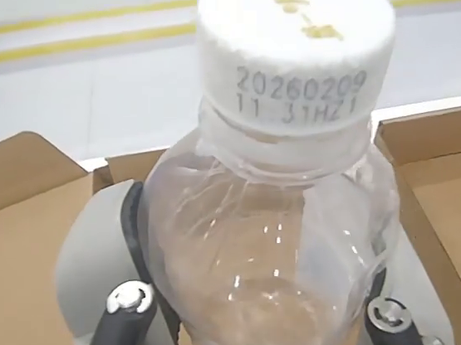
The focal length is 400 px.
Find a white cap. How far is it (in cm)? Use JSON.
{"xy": [293, 40], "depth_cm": 6.6}
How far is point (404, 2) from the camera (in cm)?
218.5
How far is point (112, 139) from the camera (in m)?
1.618
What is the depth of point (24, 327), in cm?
28.0
